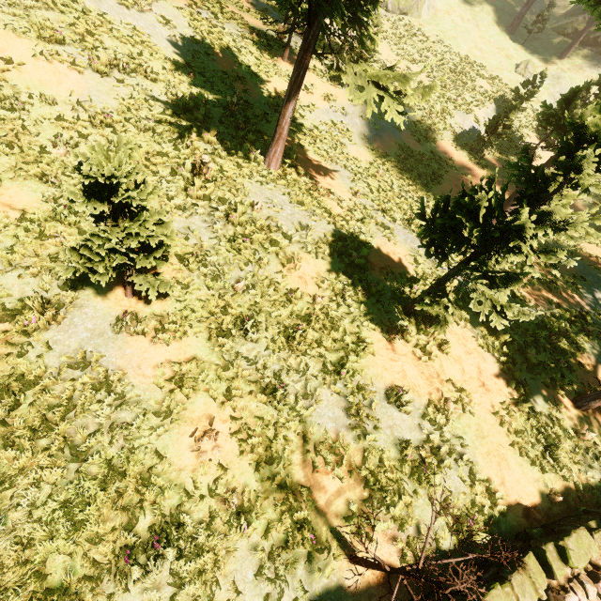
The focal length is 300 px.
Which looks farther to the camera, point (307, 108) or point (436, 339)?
point (307, 108)

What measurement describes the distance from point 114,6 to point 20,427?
14966 millimetres

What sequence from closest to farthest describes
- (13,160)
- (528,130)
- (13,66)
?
(13,160) → (13,66) → (528,130)

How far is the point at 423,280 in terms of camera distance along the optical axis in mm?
10539

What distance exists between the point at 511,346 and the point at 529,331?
1.62m

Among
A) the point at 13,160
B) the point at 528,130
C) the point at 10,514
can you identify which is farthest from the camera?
the point at 528,130

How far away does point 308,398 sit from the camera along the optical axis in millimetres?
6887

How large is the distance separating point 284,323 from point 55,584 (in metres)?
5.75

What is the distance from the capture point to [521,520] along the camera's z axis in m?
6.62

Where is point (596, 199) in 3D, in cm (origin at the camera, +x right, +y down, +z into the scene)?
(2209, -753, 2241)

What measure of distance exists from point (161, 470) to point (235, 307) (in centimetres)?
369

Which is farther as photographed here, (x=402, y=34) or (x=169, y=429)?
(x=402, y=34)

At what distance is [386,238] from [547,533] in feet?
30.1

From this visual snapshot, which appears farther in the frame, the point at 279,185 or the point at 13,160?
the point at 279,185

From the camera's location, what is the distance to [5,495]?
14.6 ft

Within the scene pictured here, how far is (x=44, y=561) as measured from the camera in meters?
4.21

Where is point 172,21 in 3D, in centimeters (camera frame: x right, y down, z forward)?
(-552, -1204, 1295)

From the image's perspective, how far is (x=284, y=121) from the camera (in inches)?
406

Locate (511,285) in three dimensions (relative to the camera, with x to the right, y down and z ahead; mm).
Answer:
(4368, -321, 6227)

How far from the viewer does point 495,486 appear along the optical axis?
6.83 metres

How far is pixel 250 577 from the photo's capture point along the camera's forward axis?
192 inches

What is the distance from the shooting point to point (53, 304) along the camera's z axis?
20.0ft

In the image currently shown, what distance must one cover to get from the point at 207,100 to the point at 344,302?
9868mm
